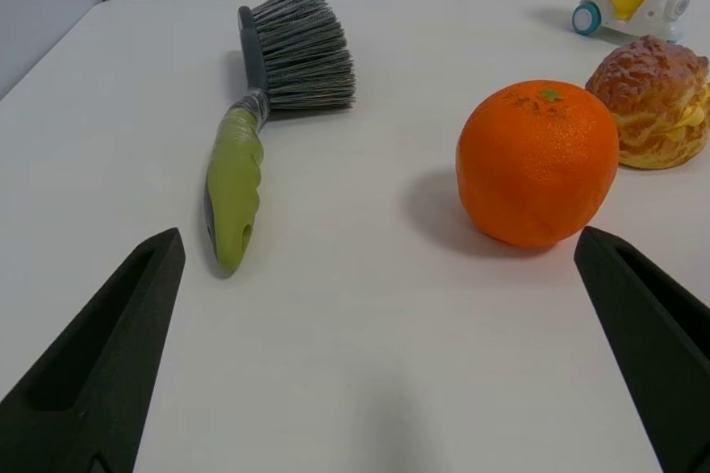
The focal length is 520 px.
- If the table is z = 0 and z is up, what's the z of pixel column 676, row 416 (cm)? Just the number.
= 10.2
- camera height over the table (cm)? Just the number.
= 18.1
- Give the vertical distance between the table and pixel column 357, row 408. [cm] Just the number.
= 0.0
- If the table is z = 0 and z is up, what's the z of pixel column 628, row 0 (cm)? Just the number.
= 3.7
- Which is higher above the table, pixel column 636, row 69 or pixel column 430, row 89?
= pixel column 636, row 69
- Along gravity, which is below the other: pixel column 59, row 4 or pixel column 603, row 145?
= pixel column 59, row 4
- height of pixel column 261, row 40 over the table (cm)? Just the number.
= 4.2
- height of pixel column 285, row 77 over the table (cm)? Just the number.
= 2.8
